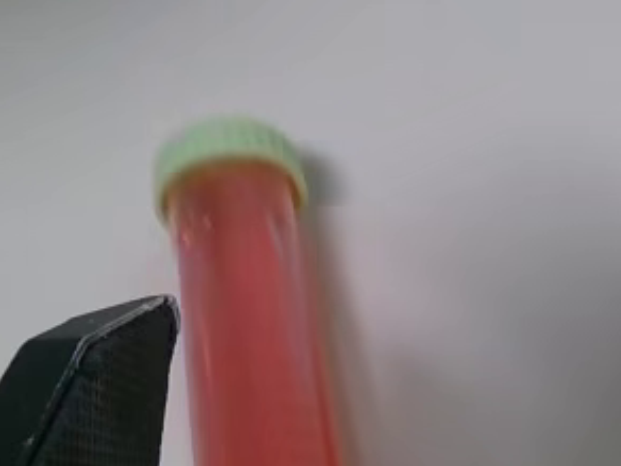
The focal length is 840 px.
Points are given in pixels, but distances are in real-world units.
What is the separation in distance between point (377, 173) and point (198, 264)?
54 mm

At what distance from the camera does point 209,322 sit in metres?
0.17

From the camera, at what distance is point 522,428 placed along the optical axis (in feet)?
0.52

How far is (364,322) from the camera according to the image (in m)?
0.18

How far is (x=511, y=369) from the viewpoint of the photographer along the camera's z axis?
0.17 metres

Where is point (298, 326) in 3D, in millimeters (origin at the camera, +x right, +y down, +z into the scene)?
(-2, 19, 170)

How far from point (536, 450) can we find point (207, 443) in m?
0.06

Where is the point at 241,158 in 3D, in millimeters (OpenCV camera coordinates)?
(-14, -16, 183)

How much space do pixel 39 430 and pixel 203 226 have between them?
0.369 ft

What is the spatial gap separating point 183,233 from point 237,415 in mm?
44

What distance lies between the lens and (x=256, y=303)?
16.9 cm

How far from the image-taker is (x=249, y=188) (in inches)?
7.20

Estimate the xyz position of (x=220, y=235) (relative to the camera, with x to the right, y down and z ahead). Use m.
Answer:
(-0.018, 0.001, 0.177)

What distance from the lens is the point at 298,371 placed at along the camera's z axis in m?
0.16

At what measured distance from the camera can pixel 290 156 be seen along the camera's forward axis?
191mm

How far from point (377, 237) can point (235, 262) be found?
1.46 inches

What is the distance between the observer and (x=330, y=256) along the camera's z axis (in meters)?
0.19
